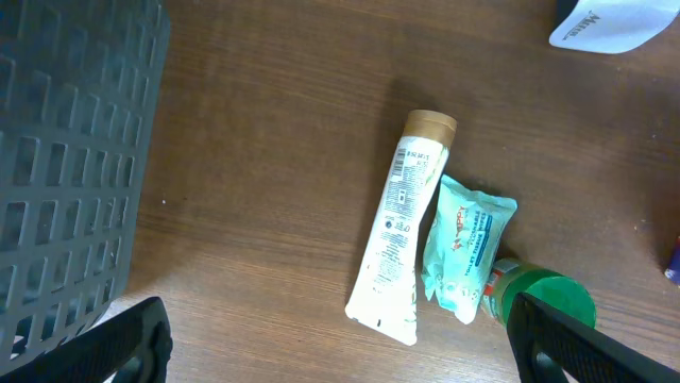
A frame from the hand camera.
(1) the green wipes packet how wide
Round it.
Solution: Approximately 0.06 meters.
(2) What depth would a depth sensor at the camera report for the green wipes packet? Round it.
Solution: Approximately 0.32 meters.
(3) Need the green wipes packet's length. Round it.
Solution: Approximately 0.12 meters.
